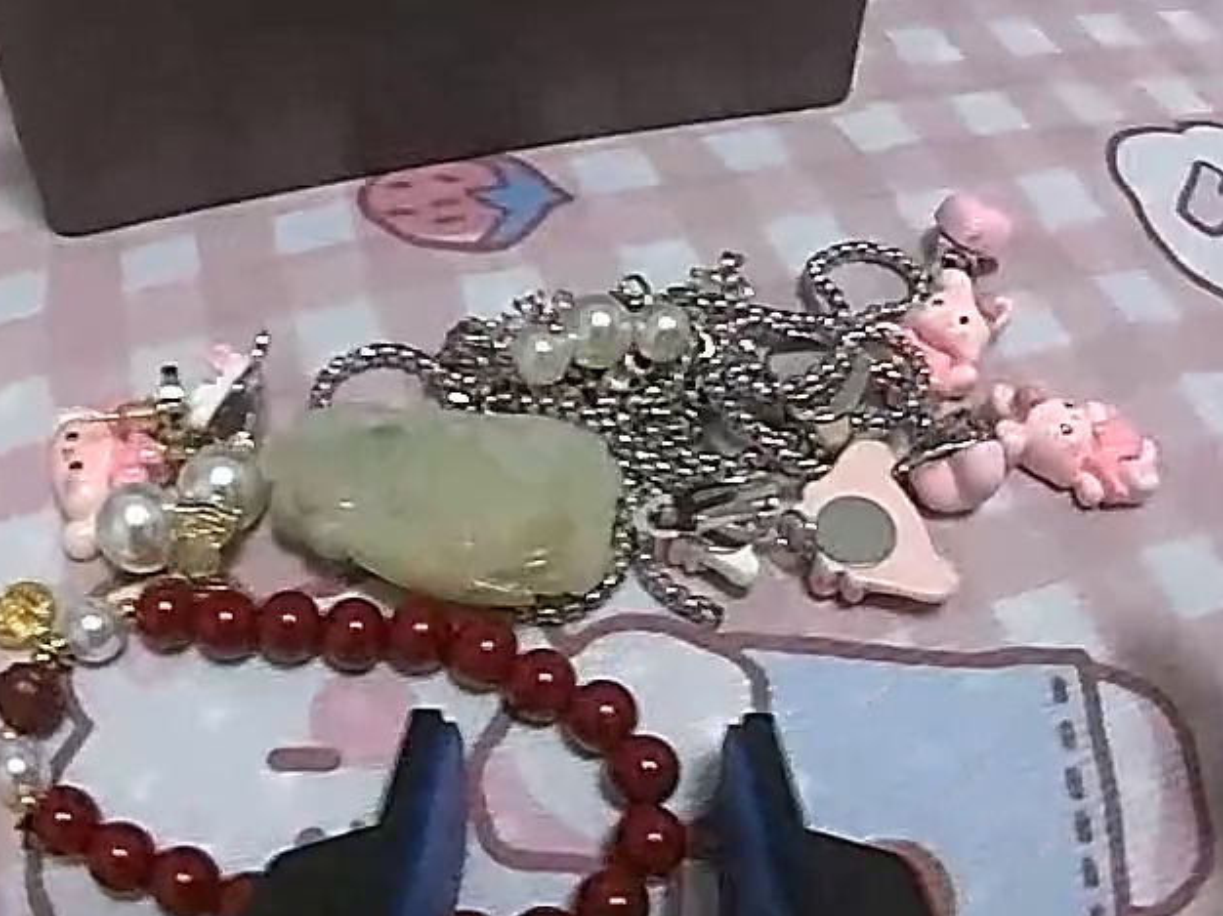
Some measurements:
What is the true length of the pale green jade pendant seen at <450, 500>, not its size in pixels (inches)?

1.7 in

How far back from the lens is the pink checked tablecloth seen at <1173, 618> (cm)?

14.0 cm

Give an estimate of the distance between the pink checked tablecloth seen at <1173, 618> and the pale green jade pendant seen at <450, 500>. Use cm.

9.1 cm

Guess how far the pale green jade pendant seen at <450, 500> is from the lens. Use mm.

138 mm

